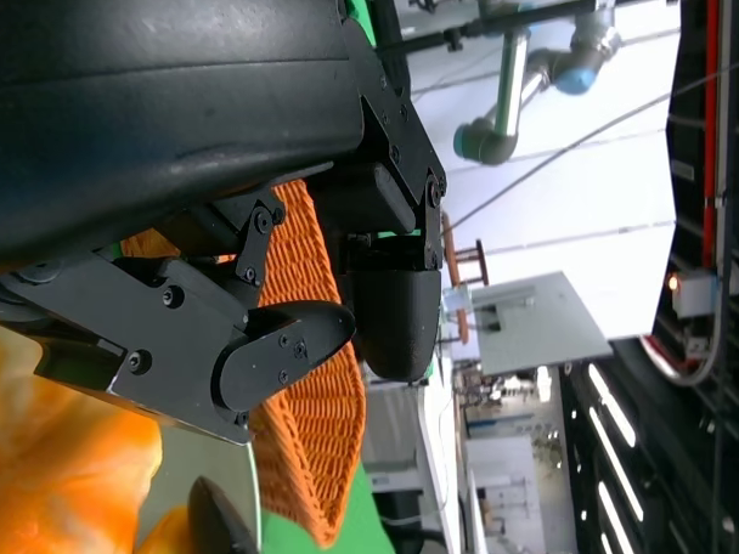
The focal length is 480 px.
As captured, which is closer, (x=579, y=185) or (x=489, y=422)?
(x=579, y=185)

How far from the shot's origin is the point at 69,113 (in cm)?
5.8

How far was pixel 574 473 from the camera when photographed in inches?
212.89

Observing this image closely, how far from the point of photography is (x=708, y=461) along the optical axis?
4432 millimetres

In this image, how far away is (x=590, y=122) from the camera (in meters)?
1.79

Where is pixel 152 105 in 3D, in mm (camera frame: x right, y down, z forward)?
(-30, -24, 65)

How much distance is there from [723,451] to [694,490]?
62.6 cm

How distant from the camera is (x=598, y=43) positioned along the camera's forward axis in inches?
58.16

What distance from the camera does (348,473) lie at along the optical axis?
40.9 cm

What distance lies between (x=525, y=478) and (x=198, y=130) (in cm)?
618.1

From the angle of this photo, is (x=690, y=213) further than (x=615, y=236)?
Yes

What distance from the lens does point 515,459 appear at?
17.955 feet

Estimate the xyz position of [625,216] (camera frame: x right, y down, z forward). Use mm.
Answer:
(1082, -254, 1994)

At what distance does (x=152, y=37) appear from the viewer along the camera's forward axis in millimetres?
65

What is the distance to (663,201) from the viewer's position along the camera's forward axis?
1933mm

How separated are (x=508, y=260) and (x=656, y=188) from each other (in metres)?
0.66

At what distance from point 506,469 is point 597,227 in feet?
14.11

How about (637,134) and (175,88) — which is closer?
(175,88)

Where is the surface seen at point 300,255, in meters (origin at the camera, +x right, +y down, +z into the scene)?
(-0.064, -0.020, 0.445)

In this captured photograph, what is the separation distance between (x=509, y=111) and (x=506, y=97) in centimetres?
4.1

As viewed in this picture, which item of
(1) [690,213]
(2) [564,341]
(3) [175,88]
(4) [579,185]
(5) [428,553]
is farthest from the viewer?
(1) [690,213]

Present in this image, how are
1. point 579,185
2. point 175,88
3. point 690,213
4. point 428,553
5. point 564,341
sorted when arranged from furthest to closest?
point 690,213 → point 579,185 → point 428,553 → point 564,341 → point 175,88

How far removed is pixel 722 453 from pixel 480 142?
426.8 centimetres
